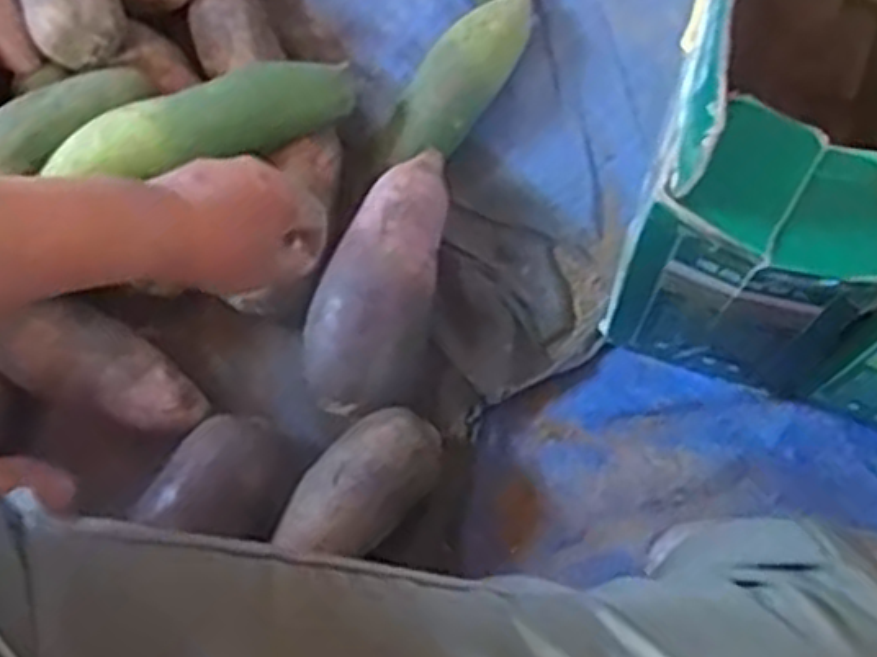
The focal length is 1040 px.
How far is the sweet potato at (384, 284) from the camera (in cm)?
78.6
